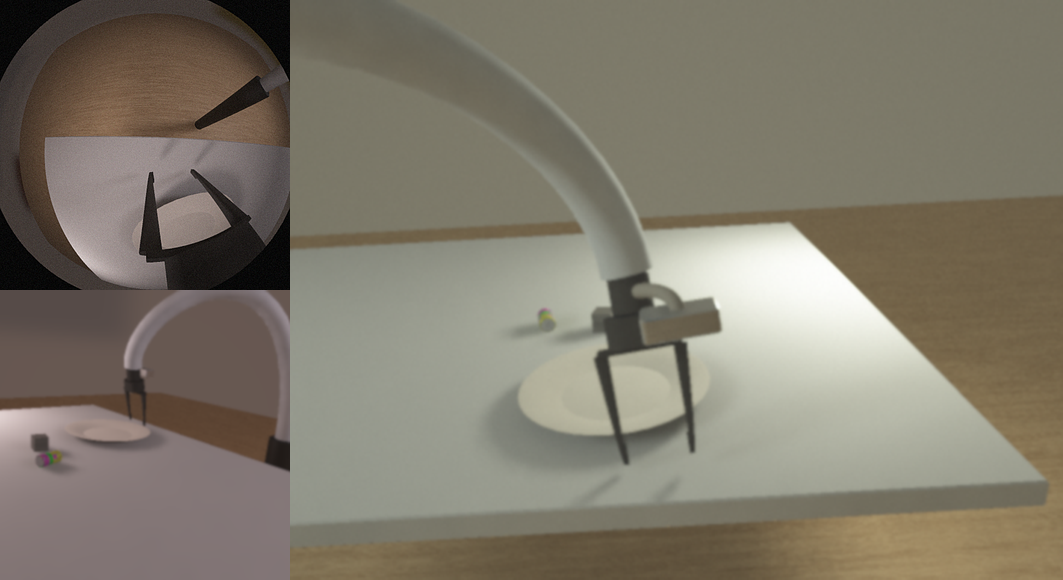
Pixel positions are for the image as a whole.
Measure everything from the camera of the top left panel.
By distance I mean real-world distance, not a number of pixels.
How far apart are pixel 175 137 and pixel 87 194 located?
781 mm

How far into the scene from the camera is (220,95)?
78.5 cm

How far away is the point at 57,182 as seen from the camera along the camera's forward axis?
0.607 feet

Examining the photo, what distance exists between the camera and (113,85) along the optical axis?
91.4 centimetres

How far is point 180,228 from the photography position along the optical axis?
145mm

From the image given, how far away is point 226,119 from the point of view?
77.1cm

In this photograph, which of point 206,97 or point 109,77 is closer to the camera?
point 206,97

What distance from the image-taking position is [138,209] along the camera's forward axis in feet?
0.524

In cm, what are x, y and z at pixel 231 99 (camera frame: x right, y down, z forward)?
(40.5, -21.5, 29.8)

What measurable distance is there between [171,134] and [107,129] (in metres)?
0.595

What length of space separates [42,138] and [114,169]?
1.964m

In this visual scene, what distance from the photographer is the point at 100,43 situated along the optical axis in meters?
1.020

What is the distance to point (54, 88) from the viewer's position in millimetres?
1070

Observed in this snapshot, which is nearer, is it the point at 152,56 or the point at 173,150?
the point at 173,150

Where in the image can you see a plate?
[187, 221]

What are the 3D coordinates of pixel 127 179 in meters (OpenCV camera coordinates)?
(-0.030, 0.061, 0.164)

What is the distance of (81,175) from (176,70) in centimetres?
124.0

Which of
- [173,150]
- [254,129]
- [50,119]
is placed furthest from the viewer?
[50,119]
